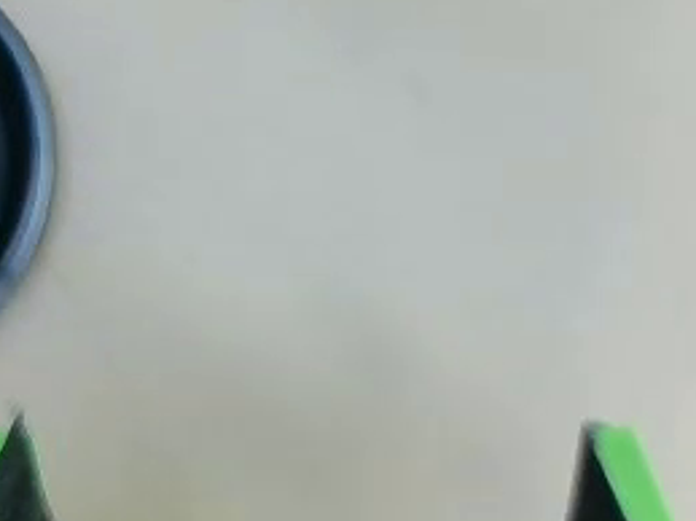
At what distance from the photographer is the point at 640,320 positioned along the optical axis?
291 millimetres

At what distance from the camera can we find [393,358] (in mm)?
276

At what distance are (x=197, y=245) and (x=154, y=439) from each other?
55 millimetres

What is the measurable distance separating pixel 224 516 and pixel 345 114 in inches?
4.67

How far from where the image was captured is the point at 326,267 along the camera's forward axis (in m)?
0.272

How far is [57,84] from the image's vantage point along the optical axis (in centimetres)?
25.8

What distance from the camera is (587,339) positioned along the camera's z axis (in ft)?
0.944

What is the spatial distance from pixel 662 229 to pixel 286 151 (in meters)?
0.119

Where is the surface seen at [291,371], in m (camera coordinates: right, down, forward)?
(-0.016, 0.031, 0.270)

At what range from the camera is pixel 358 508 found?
0.274 meters

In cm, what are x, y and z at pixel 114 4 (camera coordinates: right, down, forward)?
(-6.5, -7.2, 26.1)

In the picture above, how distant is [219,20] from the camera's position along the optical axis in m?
0.267

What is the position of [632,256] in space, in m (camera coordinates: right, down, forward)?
(0.087, 0.000, 0.291)

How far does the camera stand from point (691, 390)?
295mm

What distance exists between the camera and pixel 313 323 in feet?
0.891

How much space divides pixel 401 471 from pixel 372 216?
74 millimetres

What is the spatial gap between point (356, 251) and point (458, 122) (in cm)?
4.8

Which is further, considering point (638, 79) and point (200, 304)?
point (638, 79)

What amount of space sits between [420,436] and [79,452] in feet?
0.316

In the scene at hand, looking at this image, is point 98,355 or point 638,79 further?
point 638,79

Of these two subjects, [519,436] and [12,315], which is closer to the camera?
[12,315]
